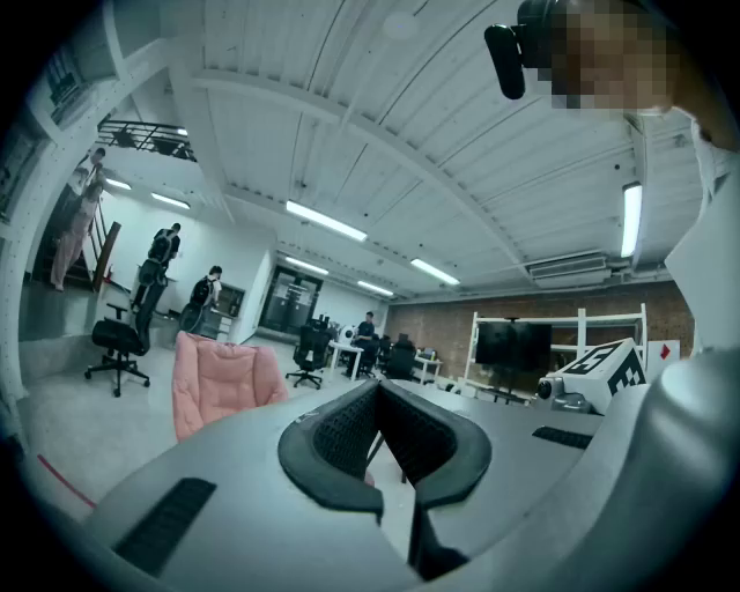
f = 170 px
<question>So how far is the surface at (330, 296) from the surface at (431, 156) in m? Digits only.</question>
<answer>4.34</answer>
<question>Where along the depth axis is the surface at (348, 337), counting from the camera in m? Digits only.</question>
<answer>3.67</answer>
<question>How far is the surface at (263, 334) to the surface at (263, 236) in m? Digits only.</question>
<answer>2.87</answer>
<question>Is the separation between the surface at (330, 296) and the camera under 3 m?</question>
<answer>no</answer>
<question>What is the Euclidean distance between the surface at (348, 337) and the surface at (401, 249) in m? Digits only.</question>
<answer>2.16</answer>
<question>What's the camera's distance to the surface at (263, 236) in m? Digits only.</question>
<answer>3.64</answer>
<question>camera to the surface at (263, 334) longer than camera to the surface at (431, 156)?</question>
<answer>yes</answer>
